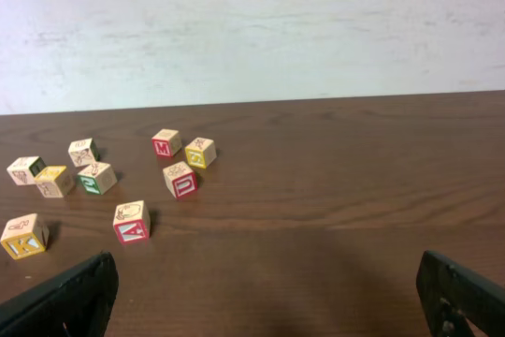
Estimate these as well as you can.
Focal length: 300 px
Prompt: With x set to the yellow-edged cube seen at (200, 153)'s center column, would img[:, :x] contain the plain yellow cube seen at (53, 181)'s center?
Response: yes

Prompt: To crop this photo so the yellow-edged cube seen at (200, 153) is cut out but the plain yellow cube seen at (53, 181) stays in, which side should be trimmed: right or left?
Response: right

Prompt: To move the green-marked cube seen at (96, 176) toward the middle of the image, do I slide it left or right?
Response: right

